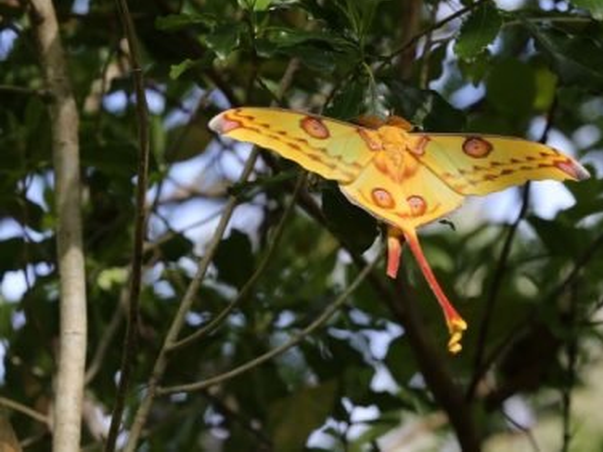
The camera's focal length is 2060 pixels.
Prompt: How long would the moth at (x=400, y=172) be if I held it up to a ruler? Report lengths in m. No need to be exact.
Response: It's about 0.17 meters long.

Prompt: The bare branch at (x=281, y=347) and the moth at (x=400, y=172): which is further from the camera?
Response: The bare branch lies farther out.

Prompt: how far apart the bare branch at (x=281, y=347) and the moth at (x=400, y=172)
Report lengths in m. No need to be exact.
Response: Just about 0.20 meters.

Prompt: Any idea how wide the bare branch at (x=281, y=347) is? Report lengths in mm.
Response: 4 millimeters wide.

